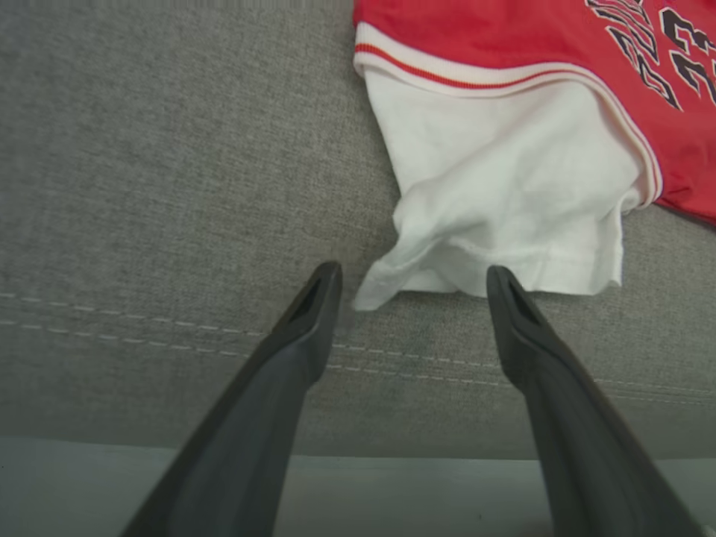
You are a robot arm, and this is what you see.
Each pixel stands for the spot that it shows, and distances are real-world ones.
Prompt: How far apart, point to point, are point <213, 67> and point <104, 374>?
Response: 3.7 inches

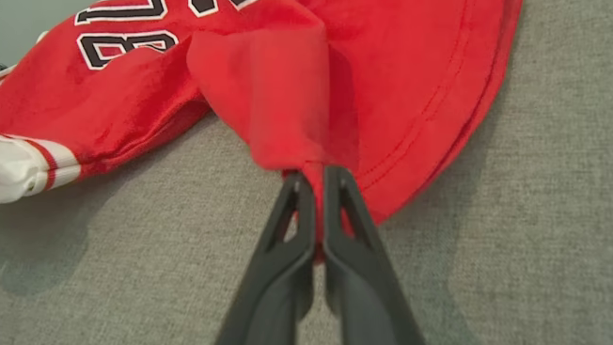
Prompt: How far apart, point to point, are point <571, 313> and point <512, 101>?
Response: 2.9 inches

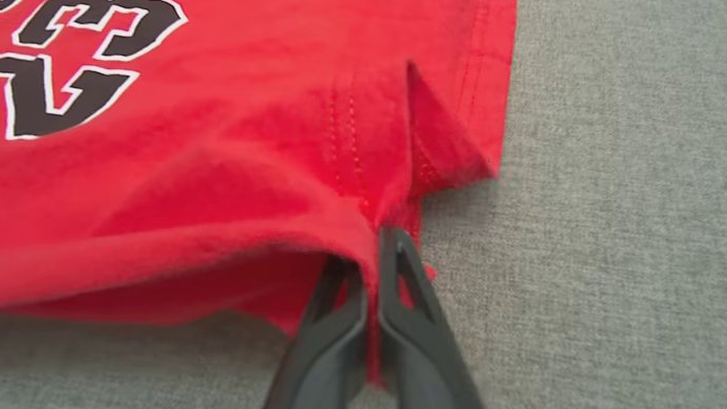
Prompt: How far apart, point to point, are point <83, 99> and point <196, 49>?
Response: 1.7 inches

